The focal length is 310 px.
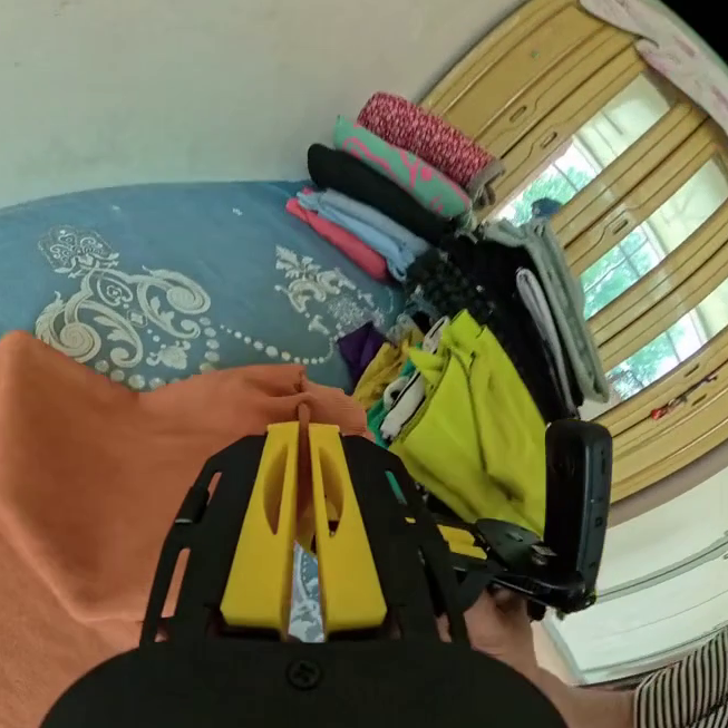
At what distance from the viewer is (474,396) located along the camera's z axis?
36.6cm

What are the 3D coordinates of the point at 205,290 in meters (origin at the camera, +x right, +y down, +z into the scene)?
(-0.249, -0.130, 0.468)

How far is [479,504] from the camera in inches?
12.25

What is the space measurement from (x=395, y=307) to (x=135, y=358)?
70.8cm

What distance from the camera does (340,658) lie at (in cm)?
3.9

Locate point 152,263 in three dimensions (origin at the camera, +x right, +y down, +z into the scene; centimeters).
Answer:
(-32.6, -18.0, 42.5)

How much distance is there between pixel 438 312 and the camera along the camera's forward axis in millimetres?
752

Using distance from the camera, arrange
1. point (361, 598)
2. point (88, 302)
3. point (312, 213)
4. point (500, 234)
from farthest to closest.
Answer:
point (312, 213) > point (500, 234) > point (88, 302) > point (361, 598)

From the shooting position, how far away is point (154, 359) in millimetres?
334

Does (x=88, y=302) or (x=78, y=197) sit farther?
(x=78, y=197)

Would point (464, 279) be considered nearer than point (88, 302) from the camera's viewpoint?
No

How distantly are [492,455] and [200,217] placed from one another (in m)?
0.685

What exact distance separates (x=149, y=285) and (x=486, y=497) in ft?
1.743

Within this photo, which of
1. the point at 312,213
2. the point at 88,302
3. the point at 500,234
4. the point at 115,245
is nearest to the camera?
the point at 88,302

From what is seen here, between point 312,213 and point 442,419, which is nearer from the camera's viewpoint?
point 442,419

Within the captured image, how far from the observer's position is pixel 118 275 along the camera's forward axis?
1.209 feet

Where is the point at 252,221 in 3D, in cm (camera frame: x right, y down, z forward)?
(-25.2, -35.8, 70.7)

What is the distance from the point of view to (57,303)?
0.277 m

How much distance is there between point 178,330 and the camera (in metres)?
0.386

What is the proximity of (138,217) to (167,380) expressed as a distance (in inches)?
14.98

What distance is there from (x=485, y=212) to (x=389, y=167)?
0.316 meters

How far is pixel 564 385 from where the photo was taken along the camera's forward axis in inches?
26.04

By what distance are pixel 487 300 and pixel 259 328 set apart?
0.492m
